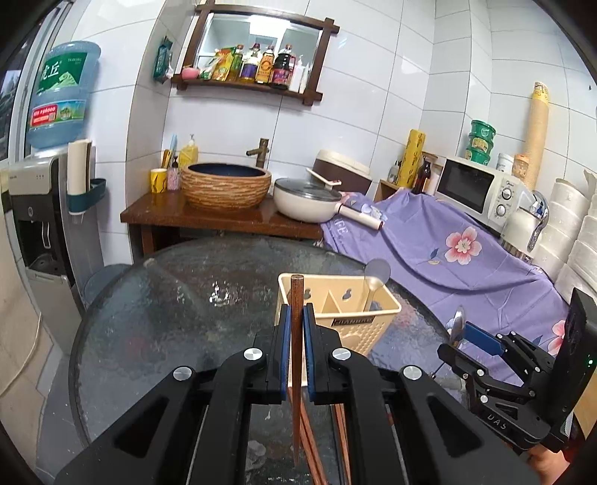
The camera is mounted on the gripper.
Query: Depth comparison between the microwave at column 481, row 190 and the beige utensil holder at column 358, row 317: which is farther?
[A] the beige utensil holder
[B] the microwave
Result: [B]
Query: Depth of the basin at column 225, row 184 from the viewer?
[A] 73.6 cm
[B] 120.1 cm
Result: [A]
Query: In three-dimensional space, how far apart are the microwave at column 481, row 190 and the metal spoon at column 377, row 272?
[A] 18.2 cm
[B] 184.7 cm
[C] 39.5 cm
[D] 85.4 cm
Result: [D]
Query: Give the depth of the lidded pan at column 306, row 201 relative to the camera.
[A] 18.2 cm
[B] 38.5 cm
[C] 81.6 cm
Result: [C]
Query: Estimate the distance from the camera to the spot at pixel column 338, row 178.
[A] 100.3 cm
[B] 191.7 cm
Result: [A]
